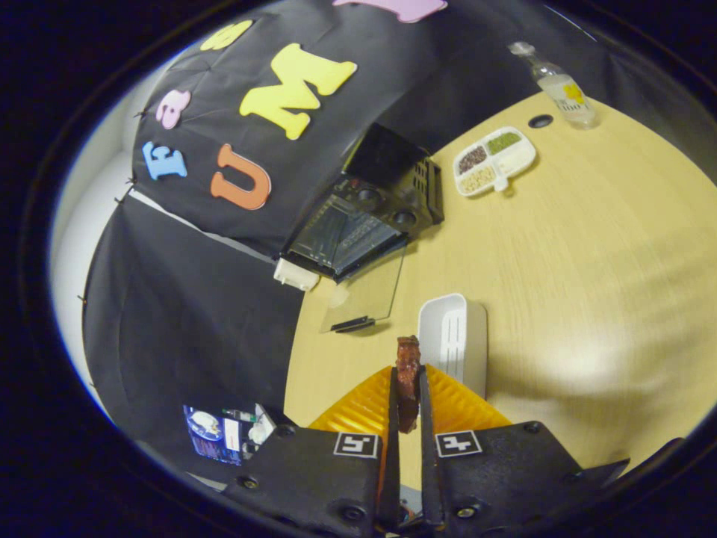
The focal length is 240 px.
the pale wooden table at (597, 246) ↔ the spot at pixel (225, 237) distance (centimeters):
140.3
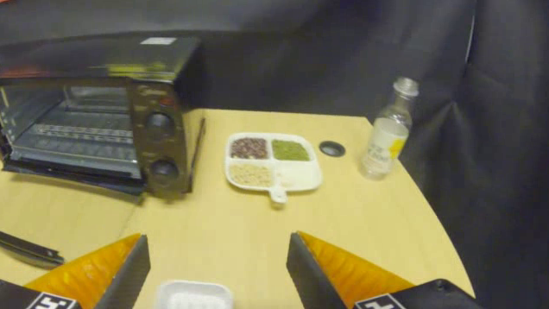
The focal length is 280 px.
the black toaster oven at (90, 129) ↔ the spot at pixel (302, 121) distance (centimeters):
45.5
